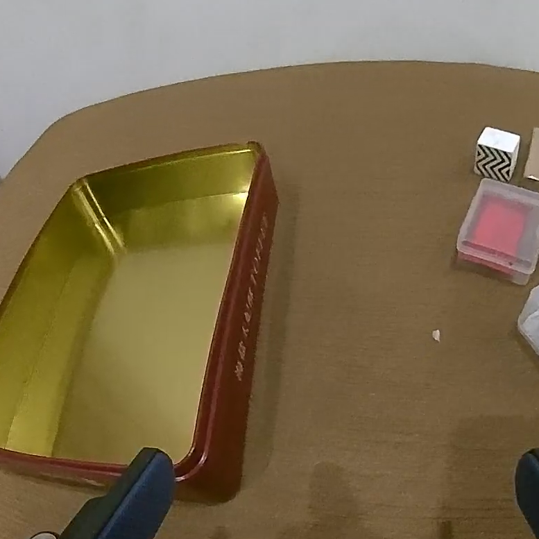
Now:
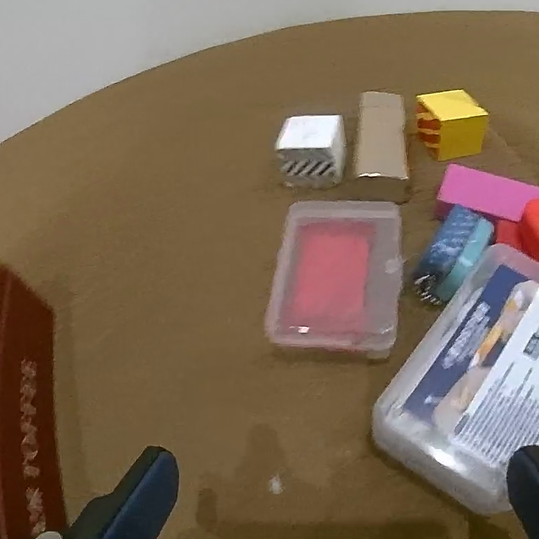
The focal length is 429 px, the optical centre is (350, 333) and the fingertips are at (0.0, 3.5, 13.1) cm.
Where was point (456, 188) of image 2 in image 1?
out of view
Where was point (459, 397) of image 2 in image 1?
out of view
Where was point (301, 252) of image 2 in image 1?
[483, 207]
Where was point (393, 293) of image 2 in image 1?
[537, 245]
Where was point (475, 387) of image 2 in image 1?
out of view
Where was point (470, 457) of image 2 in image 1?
out of view
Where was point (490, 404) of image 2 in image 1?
out of view
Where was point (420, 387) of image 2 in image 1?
out of view
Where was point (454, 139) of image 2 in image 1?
out of view
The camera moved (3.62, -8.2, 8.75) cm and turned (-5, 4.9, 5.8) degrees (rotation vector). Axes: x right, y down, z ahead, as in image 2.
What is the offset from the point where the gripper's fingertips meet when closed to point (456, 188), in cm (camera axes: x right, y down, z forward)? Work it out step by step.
Same point in image 1: out of view, so can't triangulate
Depth ≈ 20.8 cm
Right of the camera ≈ 5.4 cm
Down from the camera ≈ -7.5 cm
Offset = (right, down, depth) − fingertips = (5.4, -7.5, 20.8) − (0.0, 3.5, 13.1) = (5.4, -11.0, 7.7) cm
Would closing now pinch that exact spot? no
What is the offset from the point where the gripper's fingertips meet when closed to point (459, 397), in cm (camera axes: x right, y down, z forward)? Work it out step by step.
Same point in image 1: out of view, so can't triangulate
Depth ≈ 14.2 cm
Right of the camera = (x − centre x) × depth / focal length = (459 − 350) × 14.2 / 429 = 3.6 cm
Down from the camera = (y − centre y) × depth / focal length = (397 − 333) × 14.2 / 429 = 2.1 cm
Offset = (right, down, depth) − fingertips = (3.6, 2.1, 14.2) − (0.0, 3.5, 13.1) = (3.6, -1.4, 1.1) cm
Would closing now pinch that exact spot? maybe
